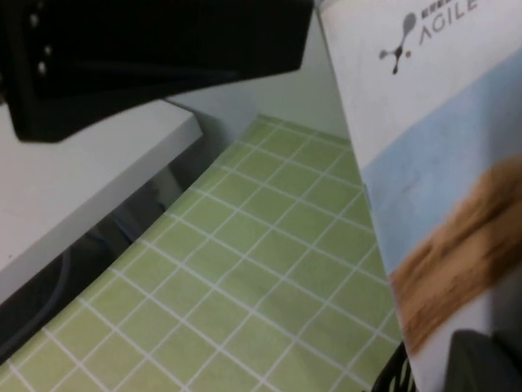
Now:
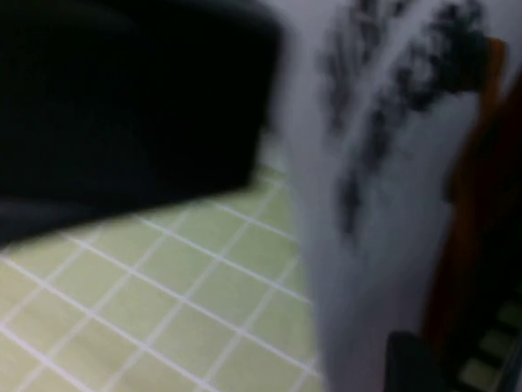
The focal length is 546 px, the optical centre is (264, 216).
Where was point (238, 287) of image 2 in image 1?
[354, 237]
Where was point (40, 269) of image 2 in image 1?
[206, 226]
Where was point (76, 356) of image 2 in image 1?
[235, 284]
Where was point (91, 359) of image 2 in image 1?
[246, 286]
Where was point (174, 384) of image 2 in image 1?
[306, 303]
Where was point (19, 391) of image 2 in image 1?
[197, 306]
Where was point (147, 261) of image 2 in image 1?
[283, 220]
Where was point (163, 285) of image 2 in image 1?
[296, 236]
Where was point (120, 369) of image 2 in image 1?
[267, 293]
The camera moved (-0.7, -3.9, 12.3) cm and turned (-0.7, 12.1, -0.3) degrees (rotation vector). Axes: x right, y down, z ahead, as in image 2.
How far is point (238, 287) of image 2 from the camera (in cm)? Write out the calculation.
Match in image 1: (354, 237)
Lens distortion: small
Without the rotation = (354, 237) rotated by (0.7, -12.1, 0.3) degrees = (238, 230)
Disparity in y = 230 − 287 = -57 px
Pixels from centre = 230 − 216 = 14 px
Depth = (focal length × move down − pixels from centre × move ahead) / disparity = (546 × (-3.9) − 14 × 12.3) / (-57) = (-2129.4 − 172.2) / (-57) = -2301.6 / (-57) = 40.4 cm
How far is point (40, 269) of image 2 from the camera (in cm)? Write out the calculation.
Match in image 1: (206, 226)
Lens distortion: small
Without the rotation = (206, 226) rotated by (0.7, -12.1, 0.3) degrees = (85, 219)
Disparity in y = 219 − 269 = -50 px
Pixels from centre = 219 − 216 = 3 px
Depth = (focal length × move down − pixels from centre × move ahead) / disparity = (546 × (-3.9) − 3 × 12.3) / (-50) = (-2129.4 − 36.9) / (-50) = -2166.3 / (-50) = 43.3 cm
